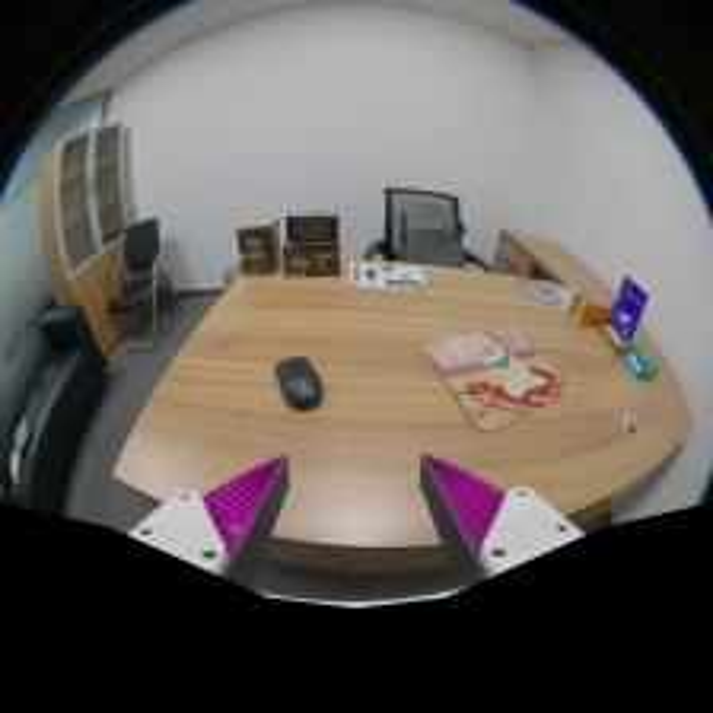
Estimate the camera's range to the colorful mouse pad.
About 448 mm from the camera.
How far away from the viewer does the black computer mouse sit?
Roughly 398 mm.
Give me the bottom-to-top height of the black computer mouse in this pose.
I'd say 31 mm.
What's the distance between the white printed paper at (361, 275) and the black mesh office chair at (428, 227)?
Just about 759 mm.
